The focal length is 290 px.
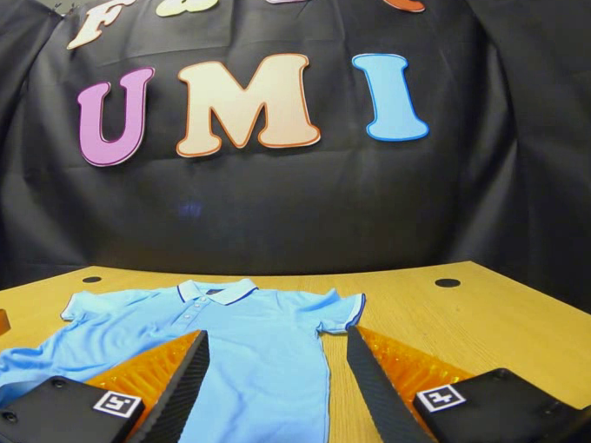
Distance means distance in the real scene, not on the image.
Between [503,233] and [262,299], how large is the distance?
0.67 m

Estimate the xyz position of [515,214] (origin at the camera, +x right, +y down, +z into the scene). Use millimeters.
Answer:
(627, -11, 606)

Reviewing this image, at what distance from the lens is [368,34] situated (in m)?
0.61

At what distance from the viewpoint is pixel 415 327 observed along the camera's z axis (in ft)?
1.12

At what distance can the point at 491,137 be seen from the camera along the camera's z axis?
0.60m

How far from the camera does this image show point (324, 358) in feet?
0.95

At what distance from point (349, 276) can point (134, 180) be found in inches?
23.88

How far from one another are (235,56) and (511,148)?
33.08 inches

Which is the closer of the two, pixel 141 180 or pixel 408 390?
pixel 408 390

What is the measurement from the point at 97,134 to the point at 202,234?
45.7 centimetres

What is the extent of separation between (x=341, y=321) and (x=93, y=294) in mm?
486

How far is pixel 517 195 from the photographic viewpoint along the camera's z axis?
1.961ft

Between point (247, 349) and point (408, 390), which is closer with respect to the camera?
point (408, 390)

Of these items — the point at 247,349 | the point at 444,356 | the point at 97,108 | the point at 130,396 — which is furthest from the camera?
the point at 97,108

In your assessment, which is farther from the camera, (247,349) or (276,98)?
(276,98)

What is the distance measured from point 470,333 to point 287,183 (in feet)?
1.69

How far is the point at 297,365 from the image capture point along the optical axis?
11.03 inches

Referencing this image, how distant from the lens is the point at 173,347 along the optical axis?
0.12 m

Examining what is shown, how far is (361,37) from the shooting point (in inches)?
24.11

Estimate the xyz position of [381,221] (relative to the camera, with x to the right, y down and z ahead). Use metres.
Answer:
(0.207, 0.000, 0.645)

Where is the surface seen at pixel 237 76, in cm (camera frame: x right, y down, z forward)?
(-14.9, -43.9, 63.6)

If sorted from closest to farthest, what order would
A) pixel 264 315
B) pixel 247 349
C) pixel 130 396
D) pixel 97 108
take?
pixel 130 396 → pixel 247 349 → pixel 264 315 → pixel 97 108

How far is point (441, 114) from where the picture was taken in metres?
0.61
